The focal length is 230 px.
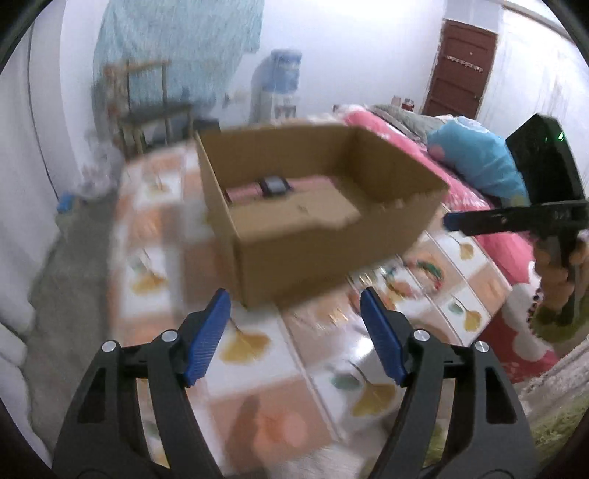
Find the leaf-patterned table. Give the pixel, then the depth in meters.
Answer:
(243, 346), 0.200 meters

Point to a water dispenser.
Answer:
[276,85]

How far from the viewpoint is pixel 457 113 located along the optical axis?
202.2 centimetres

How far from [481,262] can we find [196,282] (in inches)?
18.50

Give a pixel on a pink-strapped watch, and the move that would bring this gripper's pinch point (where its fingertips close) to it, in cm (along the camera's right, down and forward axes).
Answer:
(274, 186), offset (-3.6, -11.5, 23.8)

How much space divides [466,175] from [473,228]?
1.677 feet

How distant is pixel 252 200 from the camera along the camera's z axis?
359 millimetres

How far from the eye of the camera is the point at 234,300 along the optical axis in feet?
0.774

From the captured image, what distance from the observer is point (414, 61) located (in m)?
1.892

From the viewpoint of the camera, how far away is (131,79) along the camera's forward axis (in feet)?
3.424

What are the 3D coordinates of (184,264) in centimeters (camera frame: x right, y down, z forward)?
(-14.0, 3.7, 25.6)

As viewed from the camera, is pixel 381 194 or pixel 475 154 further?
pixel 475 154

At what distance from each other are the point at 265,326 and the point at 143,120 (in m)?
1.179

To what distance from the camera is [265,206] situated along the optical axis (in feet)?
1.165

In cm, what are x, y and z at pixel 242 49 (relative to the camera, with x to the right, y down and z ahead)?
(-43.2, -147.9, 132.1)

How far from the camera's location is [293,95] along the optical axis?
63.47 inches

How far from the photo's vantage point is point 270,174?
0.383m

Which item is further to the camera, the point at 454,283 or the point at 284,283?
the point at 454,283

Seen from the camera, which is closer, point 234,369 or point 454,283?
point 234,369

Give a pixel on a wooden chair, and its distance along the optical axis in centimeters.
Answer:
(147,96), 122.8 centimeters

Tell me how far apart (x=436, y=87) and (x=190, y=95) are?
297.3 centimetres

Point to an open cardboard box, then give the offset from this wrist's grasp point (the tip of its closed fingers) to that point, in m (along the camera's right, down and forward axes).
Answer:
(324, 236), offset (0.023, -0.034, 0.054)
